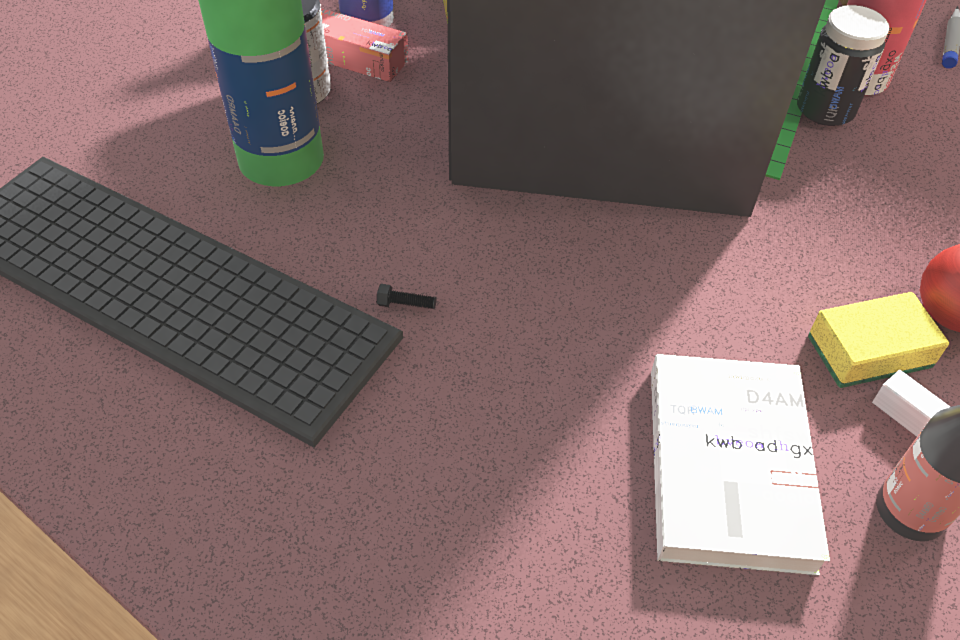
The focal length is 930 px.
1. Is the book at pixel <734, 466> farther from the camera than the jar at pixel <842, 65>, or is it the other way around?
the jar
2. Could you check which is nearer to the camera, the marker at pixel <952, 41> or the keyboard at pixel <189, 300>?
Going with the keyboard.
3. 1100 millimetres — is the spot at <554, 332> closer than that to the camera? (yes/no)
Yes.
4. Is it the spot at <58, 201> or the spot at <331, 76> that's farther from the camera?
The spot at <331, 76> is more distant.
